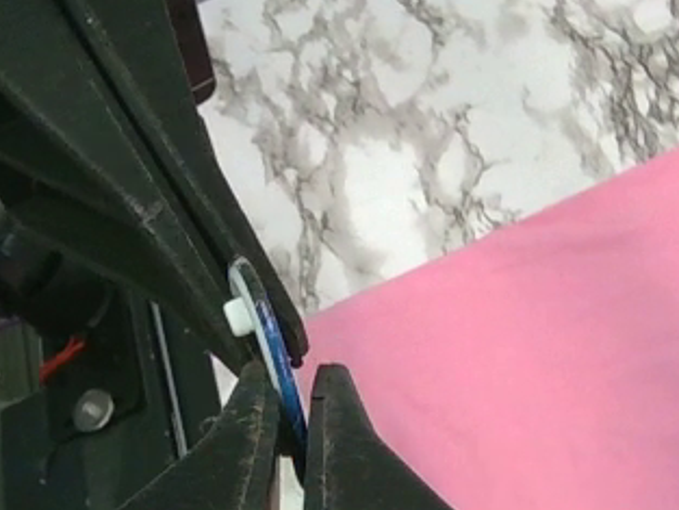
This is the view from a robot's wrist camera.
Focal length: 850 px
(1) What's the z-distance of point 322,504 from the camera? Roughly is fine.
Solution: Looking through the camera, point 322,504 is about 85 mm away.
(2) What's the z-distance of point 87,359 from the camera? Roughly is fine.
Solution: Looking through the camera, point 87,359 is about 582 mm away.
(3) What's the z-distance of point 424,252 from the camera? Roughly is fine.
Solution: Looking through the camera, point 424,252 is about 529 mm away.
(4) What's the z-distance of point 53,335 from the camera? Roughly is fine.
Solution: Looking through the camera, point 53,335 is about 587 mm away.
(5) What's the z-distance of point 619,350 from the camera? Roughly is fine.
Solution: Looking through the camera, point 619,350 is about 450 mm away.
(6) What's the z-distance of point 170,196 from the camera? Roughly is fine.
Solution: Looking through the camera, point 170,196 is about 157 mm away.
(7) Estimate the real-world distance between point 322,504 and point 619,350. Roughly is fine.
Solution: The estimated distance from point 619,350 to point 322,504 is 396 mm.
